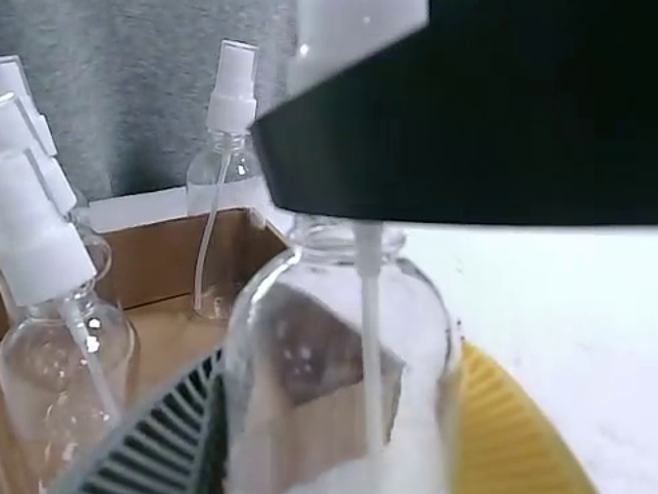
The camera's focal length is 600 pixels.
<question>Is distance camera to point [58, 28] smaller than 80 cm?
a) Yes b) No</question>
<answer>a)</answer>
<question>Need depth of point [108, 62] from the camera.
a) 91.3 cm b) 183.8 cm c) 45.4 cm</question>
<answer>c)</answer>
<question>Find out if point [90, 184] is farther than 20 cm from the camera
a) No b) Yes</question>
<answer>b)</answer>
